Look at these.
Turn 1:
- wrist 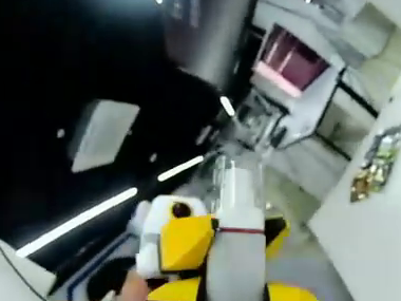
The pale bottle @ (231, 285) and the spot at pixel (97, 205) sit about 415 centimeters from each other.
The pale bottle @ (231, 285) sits 8 centimeters from the camera.
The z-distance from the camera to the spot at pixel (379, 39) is 213 centimeters.
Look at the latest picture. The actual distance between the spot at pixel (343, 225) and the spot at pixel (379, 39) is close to 336 centimeters.
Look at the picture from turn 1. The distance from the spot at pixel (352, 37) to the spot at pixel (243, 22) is 300 centimeters.
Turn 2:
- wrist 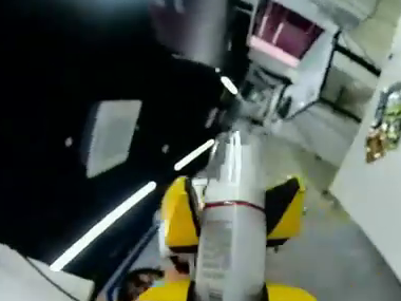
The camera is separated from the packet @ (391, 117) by 29 centimeters.
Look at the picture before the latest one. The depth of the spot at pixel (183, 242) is 10 centimeters.
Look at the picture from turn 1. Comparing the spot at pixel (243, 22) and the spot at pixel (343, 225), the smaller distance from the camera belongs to the spot at pixel (343, 225).
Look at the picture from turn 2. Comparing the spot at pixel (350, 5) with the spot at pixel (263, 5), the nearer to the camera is the spot at pixel (263, 5).
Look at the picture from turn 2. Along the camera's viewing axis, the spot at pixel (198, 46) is 87 centimeters out.
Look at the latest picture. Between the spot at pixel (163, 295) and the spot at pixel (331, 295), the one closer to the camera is the spot at pixel (163, 295).
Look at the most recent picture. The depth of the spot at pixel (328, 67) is 49 centimeters.
